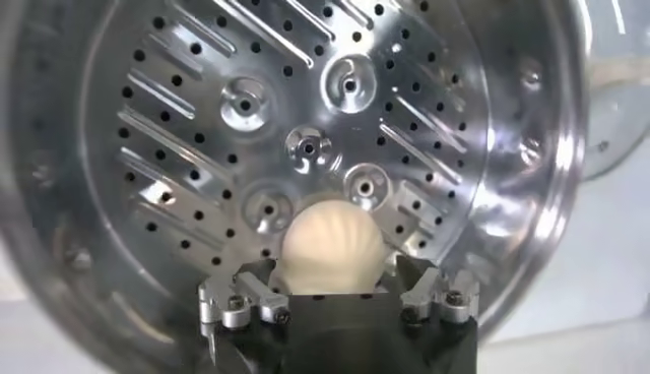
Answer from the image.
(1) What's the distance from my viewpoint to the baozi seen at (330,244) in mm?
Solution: 237 mm
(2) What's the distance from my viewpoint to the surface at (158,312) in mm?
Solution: 214 mm
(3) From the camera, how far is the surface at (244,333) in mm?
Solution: 150 mm
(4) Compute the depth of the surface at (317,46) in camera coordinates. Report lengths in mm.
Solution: 221 mm
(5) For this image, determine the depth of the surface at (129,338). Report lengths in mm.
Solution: 181 mm
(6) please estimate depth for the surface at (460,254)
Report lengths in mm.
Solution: 257 mm
